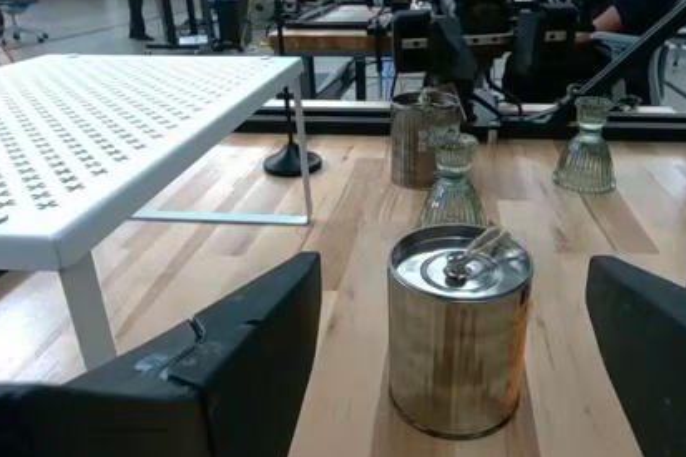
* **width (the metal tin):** 72 mm
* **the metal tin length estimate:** 113 mm
